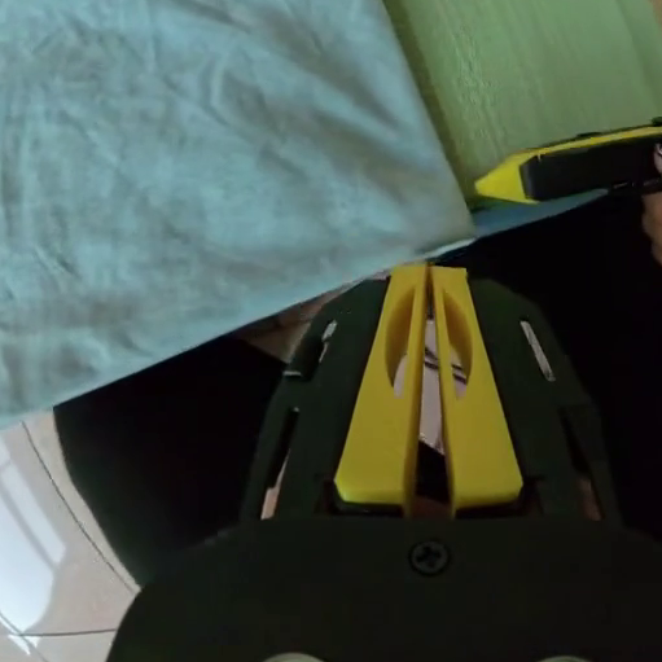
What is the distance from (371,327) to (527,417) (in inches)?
1.86

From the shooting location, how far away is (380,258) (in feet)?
0.652

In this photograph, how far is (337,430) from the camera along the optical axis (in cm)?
7.7

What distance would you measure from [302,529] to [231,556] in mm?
14

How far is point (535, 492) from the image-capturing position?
5.8cm

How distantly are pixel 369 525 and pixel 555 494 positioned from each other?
0.114 ft

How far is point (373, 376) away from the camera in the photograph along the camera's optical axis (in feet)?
0.283

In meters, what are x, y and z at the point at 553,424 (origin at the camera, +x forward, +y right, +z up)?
(0.066, 0.046, -0.021)

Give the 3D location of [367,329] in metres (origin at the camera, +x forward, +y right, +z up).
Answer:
(0.098, 0.010, 0.000)

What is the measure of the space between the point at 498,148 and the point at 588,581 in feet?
0.988

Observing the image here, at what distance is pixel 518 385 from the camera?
7.5cm

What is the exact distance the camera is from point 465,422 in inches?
2.86

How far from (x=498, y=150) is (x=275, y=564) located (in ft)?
1.004

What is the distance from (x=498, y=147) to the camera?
25.0cm

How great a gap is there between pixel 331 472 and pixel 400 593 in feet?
0.092

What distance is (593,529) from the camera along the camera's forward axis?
44 millimetres

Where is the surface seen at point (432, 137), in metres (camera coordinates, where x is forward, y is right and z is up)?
(0.198, 0.058, 0.120)

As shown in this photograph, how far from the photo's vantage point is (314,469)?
7.2cm
